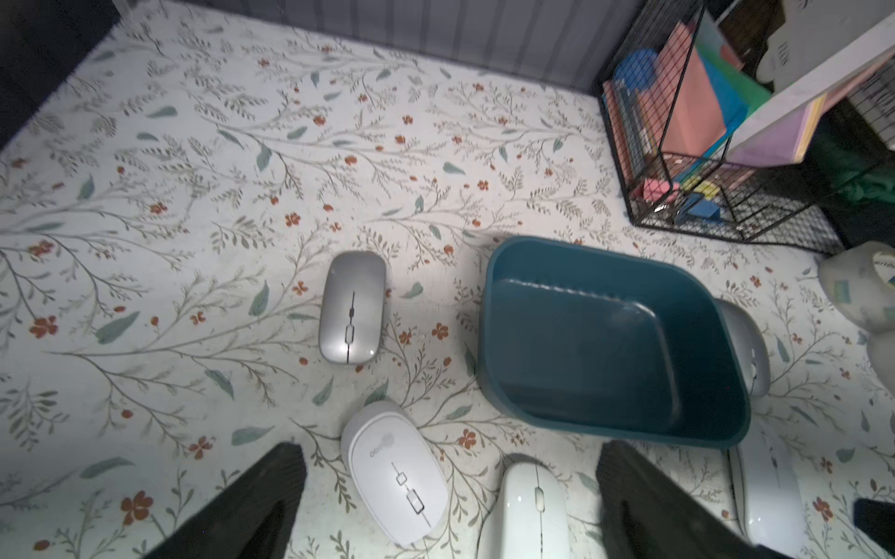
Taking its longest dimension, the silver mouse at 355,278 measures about 4.1 inches.
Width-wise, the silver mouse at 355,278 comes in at 2.2 inches.
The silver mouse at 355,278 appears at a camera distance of 11.8 inches.
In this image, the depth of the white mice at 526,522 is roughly 9.3 inches.
